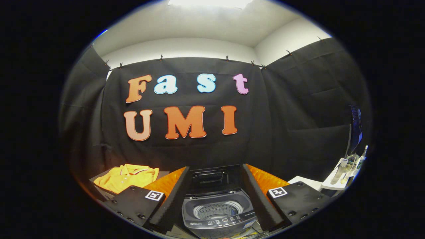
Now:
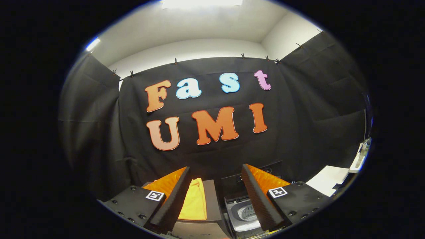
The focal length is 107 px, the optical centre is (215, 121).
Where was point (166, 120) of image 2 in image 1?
[141, 112]
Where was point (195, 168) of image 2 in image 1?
[163, 160]
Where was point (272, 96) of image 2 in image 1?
[248, 101]
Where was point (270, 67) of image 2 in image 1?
[252, 72]
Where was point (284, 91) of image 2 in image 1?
[262, 96]
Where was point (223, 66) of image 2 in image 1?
[204, 66]
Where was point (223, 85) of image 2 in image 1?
[199, 84]
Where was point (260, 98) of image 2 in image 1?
[235, 101]
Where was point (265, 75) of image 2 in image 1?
[245, 79]
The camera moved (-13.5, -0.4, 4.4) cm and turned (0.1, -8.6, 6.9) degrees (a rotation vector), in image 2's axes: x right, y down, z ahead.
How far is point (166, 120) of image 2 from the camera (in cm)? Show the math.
In image 1: (141, 112)
Lens distortion: too large to triangulate
Estimated depth ≈ 88.4 cm
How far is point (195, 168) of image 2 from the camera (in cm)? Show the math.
In image 1: (163, 160)
Lens distortion: too large to triangulate
Estimated depth ≈ 84.6 cm
